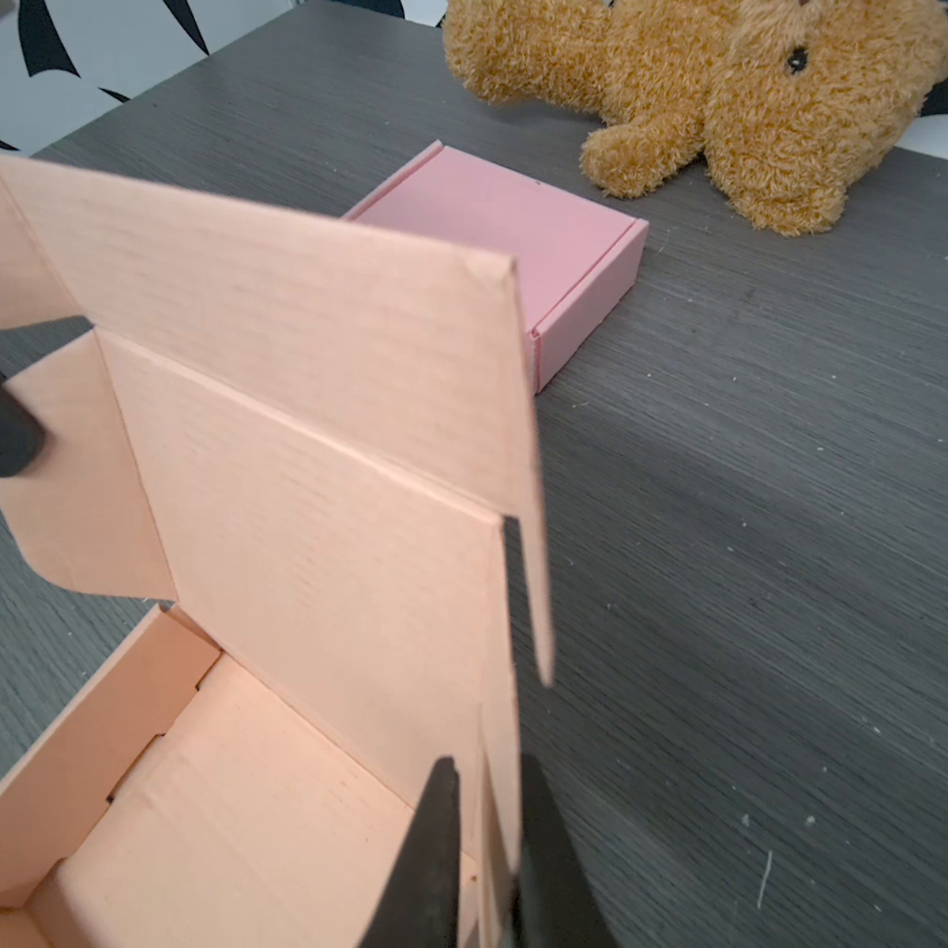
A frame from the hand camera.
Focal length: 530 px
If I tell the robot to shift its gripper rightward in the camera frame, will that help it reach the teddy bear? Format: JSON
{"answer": "yes"}
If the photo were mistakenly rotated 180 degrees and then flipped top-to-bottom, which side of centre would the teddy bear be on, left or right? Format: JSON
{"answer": "left"}
